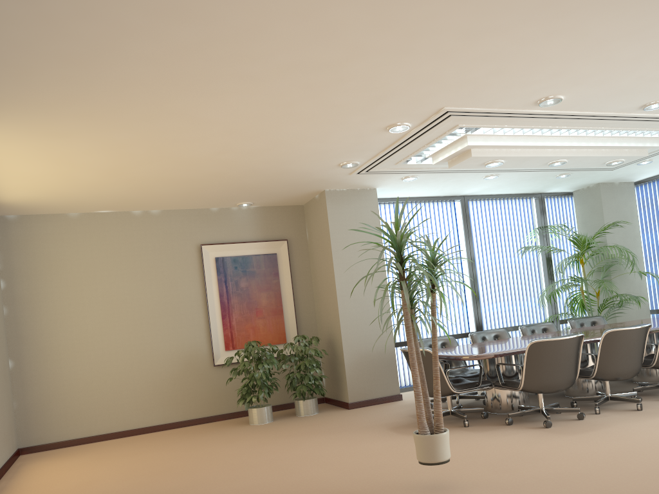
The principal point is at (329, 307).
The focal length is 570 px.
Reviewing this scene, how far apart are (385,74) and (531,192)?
632 cm

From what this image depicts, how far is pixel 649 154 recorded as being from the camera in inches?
309

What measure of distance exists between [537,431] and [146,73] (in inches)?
175

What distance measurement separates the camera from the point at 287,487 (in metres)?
4.43

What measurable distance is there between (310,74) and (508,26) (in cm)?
137

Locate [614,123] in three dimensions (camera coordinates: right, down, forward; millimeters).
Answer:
(3111, -2013, 6200)

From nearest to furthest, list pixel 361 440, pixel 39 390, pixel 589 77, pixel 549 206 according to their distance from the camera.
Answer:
pixel 589 77, pixel 361 440, pixel 39 390, pixel 549 206

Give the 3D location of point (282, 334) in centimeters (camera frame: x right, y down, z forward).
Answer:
(-69, 41, 841)

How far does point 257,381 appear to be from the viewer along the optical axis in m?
7.20

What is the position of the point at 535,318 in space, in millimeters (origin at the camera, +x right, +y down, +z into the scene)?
(3597, 199, 9929)

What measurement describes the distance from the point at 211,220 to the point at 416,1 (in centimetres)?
539

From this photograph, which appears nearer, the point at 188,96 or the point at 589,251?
the point at 188,96

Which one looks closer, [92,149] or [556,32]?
[556,32]

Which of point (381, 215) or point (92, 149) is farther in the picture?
point (381, 215)

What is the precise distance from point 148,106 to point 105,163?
1496mm

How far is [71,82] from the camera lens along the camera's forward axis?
150 inches

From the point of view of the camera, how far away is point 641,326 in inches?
222

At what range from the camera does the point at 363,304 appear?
26.0 feet

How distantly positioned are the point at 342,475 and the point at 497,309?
5.96 metres

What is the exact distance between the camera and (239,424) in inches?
297

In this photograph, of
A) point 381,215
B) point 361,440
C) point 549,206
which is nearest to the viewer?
point 361,440

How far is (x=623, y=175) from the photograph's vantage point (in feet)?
30.3

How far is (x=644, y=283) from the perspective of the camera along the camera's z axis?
9.87 m
